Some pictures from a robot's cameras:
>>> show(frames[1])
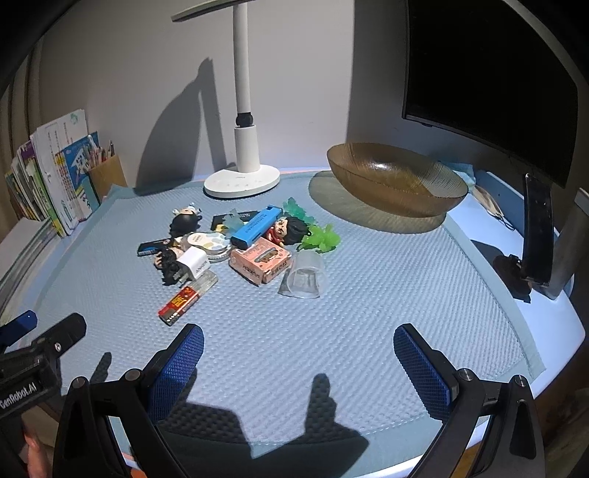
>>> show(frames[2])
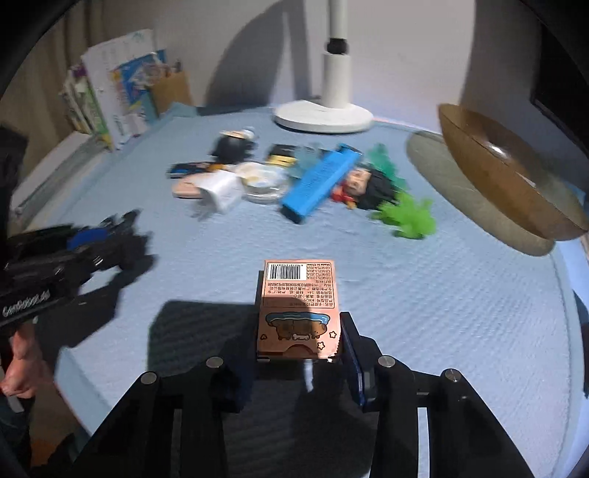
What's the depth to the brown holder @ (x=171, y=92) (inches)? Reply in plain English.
Somewhere near 14.0 inches.
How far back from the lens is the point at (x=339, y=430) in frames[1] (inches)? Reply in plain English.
That's 5.3 inches.
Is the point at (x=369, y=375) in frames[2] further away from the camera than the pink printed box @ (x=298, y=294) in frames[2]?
No
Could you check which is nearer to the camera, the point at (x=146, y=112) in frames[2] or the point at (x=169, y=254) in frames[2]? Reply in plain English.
The point at (x=169, y=254) in frames[2], it seems.
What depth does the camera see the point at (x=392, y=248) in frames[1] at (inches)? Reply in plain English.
Its depth is about 11.5 inches.
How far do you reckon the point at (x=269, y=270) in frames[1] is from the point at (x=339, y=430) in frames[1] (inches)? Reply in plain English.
About 6.6 inches, straight-line.
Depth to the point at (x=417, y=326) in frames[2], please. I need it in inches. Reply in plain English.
5.0 inches from the camera.
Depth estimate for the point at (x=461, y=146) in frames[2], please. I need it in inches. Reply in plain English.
Maybe 6.5 inches.
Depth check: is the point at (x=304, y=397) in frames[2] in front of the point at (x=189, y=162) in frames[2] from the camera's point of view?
Yes
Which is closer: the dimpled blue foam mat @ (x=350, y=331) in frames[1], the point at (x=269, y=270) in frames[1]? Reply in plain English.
The dimpled blue foam mat @ (x=350, y=331) in frames[1].
